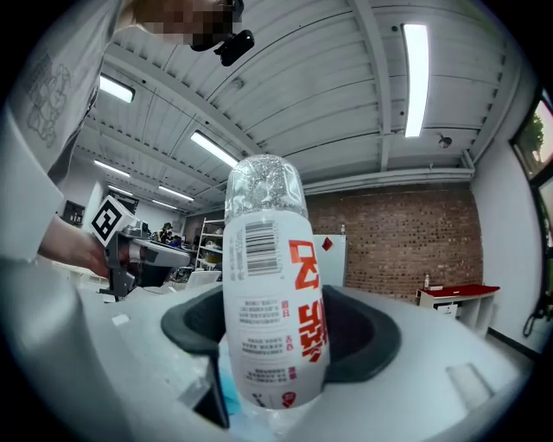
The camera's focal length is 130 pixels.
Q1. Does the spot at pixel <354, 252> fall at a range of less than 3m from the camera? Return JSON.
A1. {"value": true}

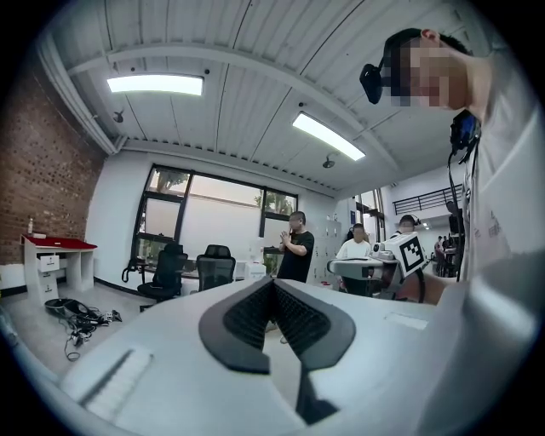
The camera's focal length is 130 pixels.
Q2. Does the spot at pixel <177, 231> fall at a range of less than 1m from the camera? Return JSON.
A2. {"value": false}

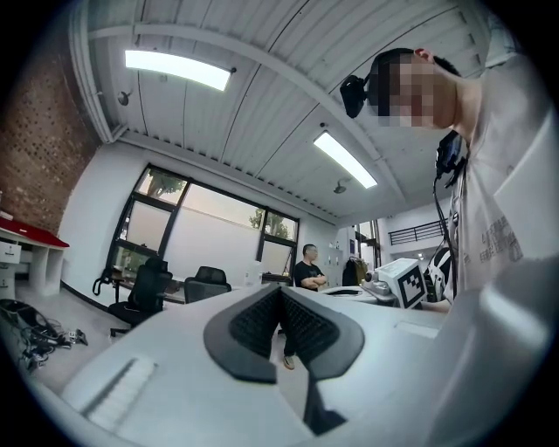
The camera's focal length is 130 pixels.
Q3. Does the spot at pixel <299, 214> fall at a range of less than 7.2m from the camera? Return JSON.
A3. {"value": true}

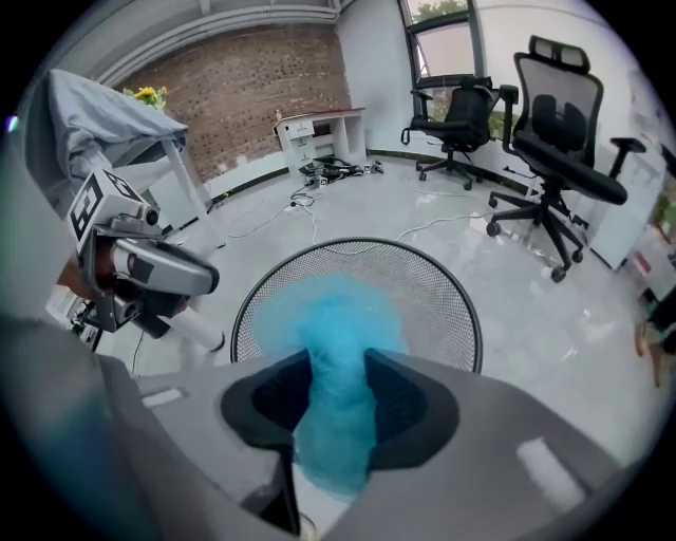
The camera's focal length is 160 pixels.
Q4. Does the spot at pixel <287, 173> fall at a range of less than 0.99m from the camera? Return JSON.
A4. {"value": false}

